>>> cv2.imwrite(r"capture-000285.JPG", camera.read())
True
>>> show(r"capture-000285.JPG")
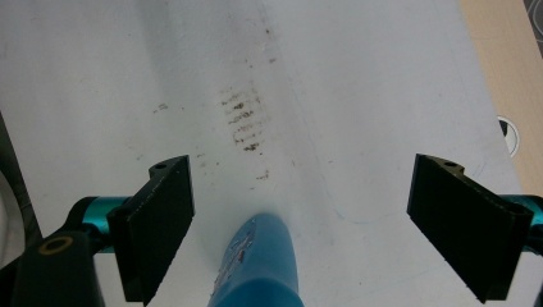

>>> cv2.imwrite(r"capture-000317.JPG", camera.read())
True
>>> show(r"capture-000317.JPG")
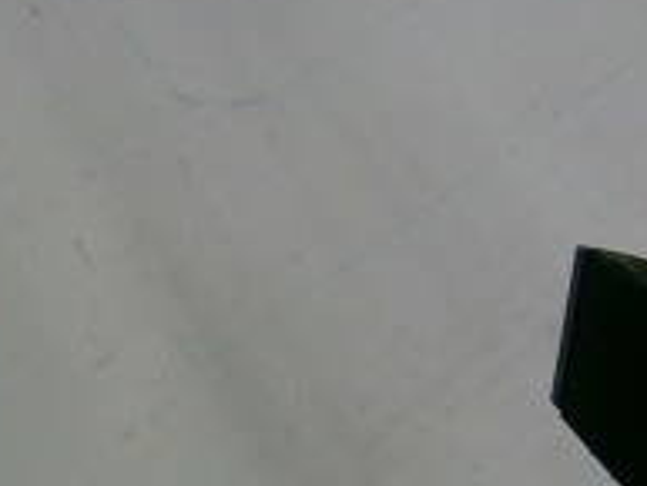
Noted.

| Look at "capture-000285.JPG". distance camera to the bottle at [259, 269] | 155 mm. |
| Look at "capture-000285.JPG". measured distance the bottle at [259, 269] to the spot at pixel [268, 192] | 143 mm. |
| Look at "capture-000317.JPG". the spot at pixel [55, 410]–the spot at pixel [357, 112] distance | 161 mm. |
